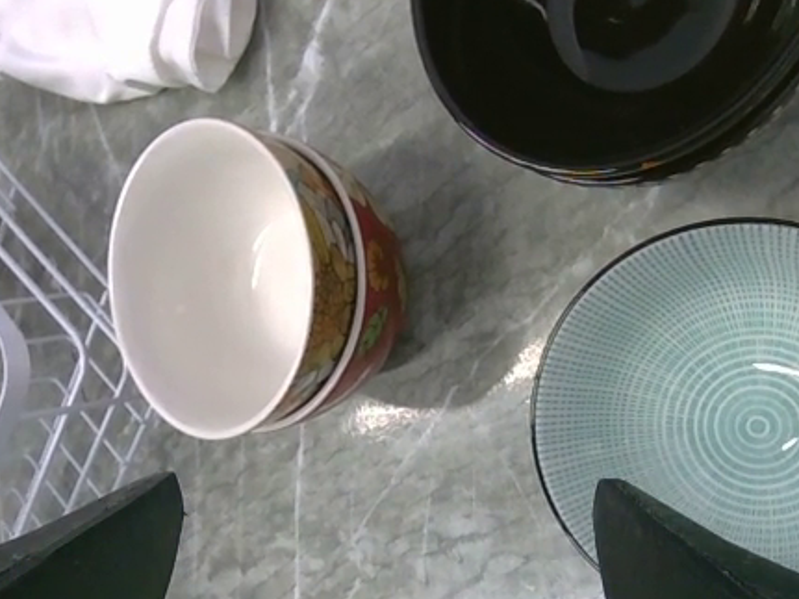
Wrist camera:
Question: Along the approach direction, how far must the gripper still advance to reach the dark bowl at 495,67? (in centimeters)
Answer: Approx. 13.7 cm.

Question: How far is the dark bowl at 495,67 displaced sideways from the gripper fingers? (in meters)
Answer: Right by 0.031 m.

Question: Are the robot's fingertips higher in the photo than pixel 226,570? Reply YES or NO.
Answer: YES.

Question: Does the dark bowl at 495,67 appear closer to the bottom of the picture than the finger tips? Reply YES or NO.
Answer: NO.

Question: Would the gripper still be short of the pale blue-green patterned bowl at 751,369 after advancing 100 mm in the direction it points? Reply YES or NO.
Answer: NO.

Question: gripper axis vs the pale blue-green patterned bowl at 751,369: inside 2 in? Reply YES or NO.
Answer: NO.

